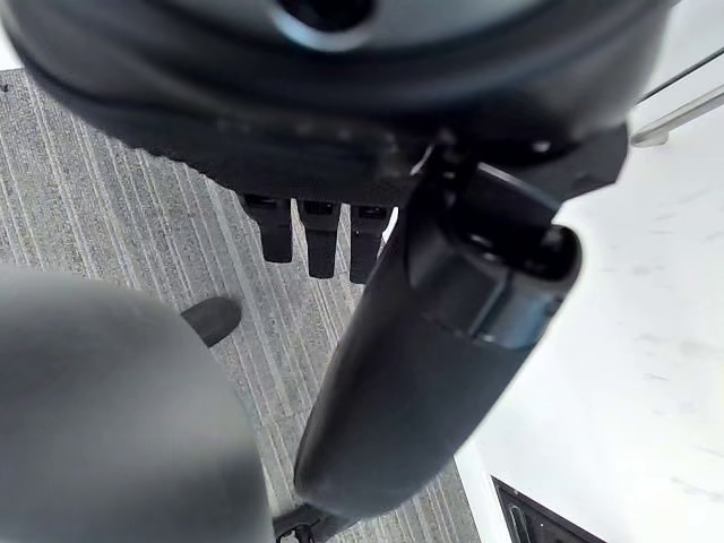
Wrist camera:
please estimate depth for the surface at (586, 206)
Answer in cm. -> Approximately 28.0 cm
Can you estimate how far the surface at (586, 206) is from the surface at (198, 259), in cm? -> Approximately 54.7 cm
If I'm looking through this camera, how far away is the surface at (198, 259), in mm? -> Approximately 569 mm
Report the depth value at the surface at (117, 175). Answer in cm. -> Approximately 54.3 cm
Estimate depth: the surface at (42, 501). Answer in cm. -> Approximately 7.6 cm
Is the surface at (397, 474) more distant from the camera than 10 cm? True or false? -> False
